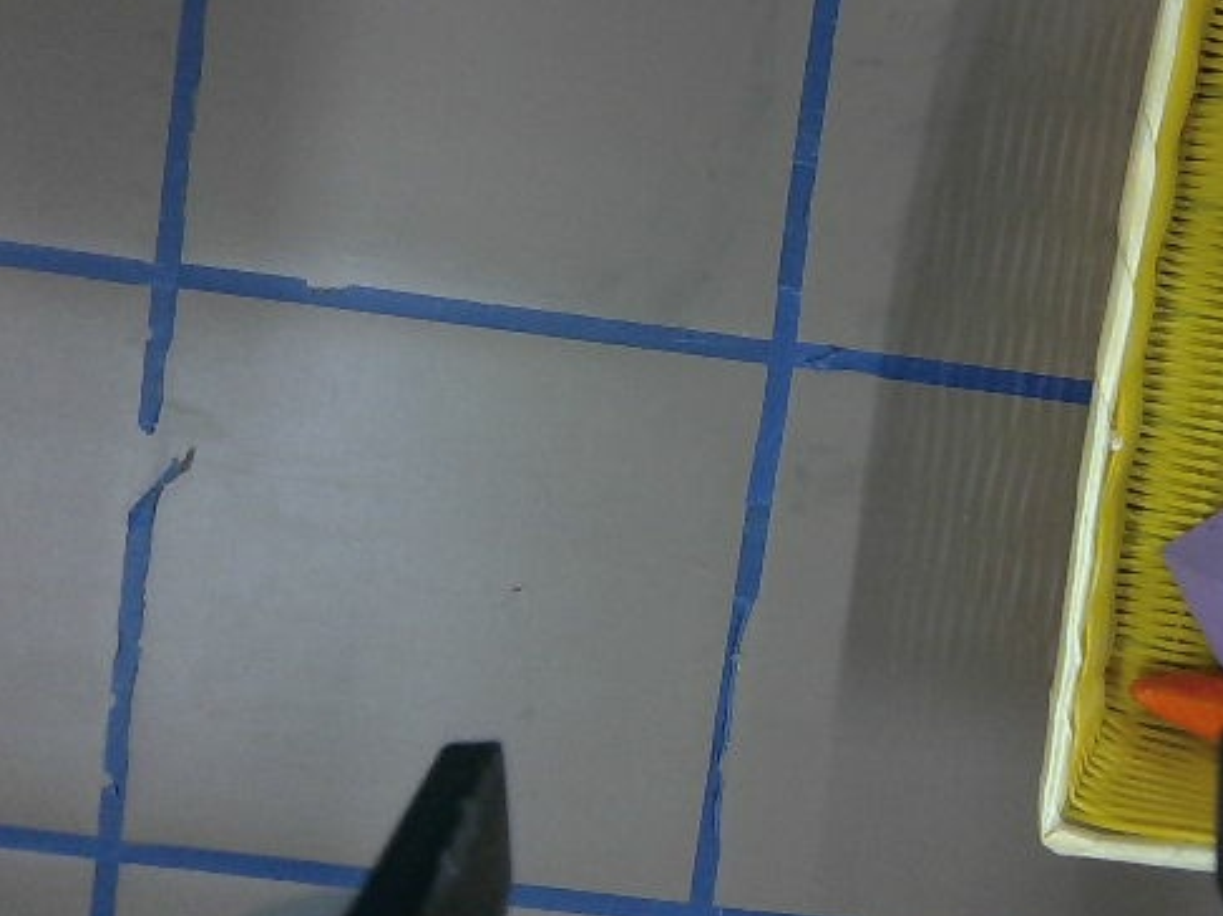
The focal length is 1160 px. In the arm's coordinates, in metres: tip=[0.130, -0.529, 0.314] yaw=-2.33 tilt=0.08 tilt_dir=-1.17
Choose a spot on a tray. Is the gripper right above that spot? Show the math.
Tray: at (1118, 439)
Going straight down, the gripper lands at: (776, 467)
Error right in the image ≈ 0.120 m
Error up in the image ≈ 0.015 m
Image right, in the arm's axes = (cos(yaw), sin(yaw)) = (cos(-2.33), sin(-2.33)) = (-0.688, -0.725)
Image up, in the arm's axes = (-sin(yaw), cos(yaw)) = (0.725, -0.688)
Move = error right · image right + error up · image up = 0.120 · (-0.688, -0.725) + 0.015 · (0.725, -0.688) = (-0.072, -0.097) m
New position = tip + move = (0.130, -0.529) + (-0.072, -0.097) = (0.058, -0.626) m
Length of the move = √((-0.072)² + (-0.097)²) = 0.121 m
Lined up (within 0.02 m)? 0.121 ≥ 0.02, so no
